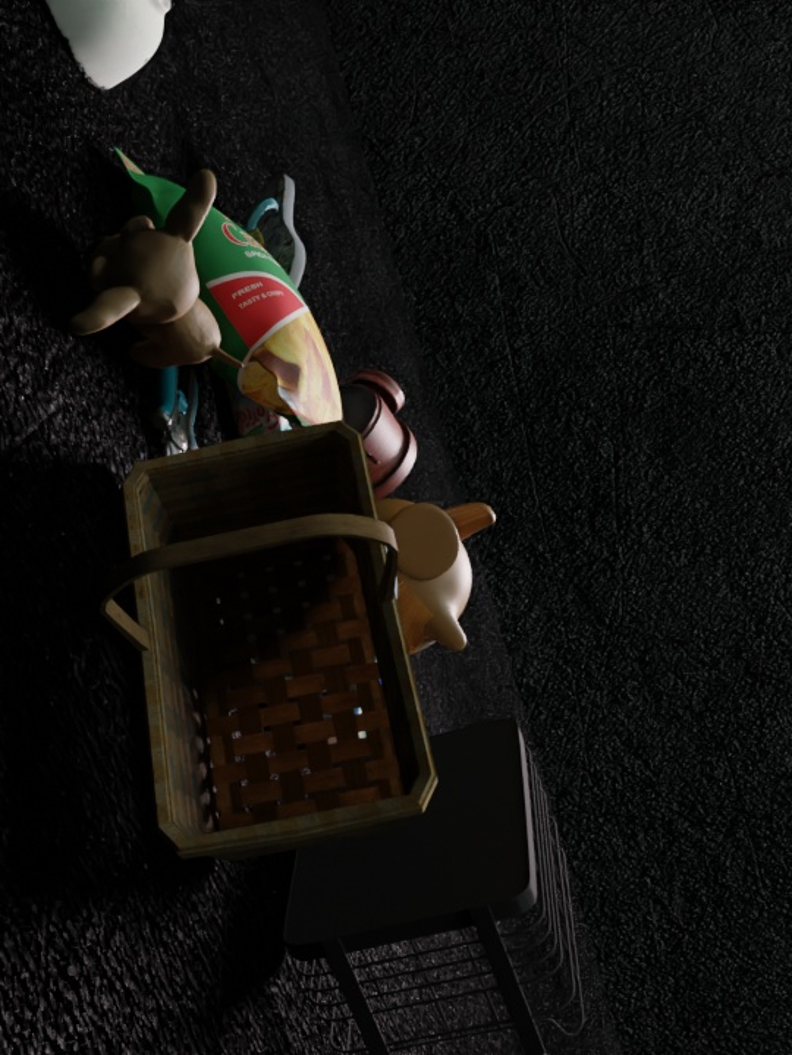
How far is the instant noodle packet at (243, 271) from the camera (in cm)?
106.0
